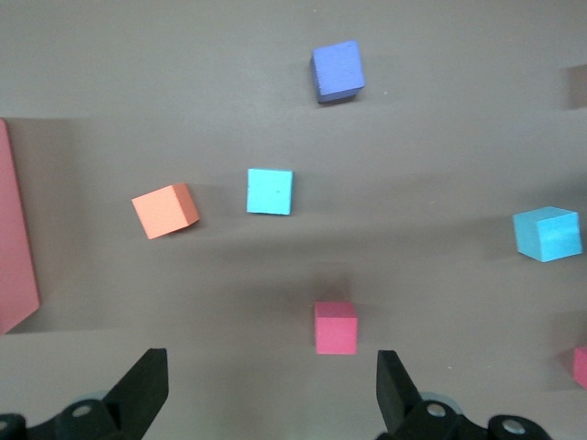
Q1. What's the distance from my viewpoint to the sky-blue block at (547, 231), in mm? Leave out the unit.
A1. 498

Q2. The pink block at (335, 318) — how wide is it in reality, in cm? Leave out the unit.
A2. 6.2

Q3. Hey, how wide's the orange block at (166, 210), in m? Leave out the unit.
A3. 0.077

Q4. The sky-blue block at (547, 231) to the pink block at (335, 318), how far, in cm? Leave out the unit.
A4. 32.4

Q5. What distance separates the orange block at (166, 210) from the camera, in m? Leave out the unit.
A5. 0.483

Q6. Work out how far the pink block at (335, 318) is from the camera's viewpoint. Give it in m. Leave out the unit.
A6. 0.518

